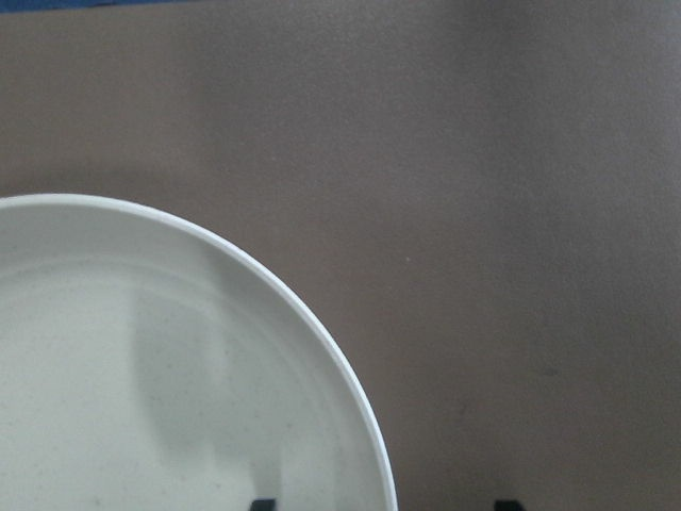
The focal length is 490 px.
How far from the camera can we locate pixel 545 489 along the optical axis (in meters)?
0.170

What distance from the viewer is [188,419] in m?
0.169

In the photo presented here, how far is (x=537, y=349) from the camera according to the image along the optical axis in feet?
0.557

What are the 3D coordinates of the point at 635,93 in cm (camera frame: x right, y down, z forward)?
(10.1, -5.5, 16.8)

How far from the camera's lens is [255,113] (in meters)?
0.170

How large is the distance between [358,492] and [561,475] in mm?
73

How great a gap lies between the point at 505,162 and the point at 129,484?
17.1 centimetres

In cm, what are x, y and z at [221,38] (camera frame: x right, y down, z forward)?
(-4.2, -7.4, 17.0)

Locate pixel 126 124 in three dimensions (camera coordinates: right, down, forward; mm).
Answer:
(-75, -45, 171)

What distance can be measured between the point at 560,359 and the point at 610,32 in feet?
0.372

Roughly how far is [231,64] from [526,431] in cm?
16.3

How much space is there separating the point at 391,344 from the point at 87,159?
0.406 ft

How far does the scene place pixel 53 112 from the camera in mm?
172

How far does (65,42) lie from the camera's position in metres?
0.171

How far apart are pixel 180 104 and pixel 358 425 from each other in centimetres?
12.2

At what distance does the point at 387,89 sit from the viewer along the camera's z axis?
0.169 m

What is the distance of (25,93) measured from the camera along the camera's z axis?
0.563 feet

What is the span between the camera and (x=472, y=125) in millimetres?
169
